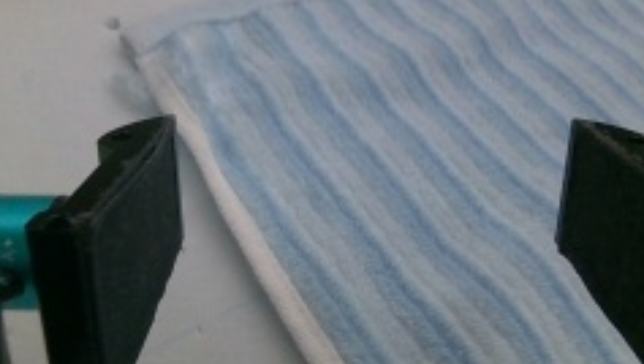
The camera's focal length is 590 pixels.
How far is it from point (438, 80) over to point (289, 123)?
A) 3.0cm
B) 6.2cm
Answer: B
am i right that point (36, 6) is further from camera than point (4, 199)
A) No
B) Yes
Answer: B
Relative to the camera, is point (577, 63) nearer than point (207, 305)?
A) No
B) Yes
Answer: A
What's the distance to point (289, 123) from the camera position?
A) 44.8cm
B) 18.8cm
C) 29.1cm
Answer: B
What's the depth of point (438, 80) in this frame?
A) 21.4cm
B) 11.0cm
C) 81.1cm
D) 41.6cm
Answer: A
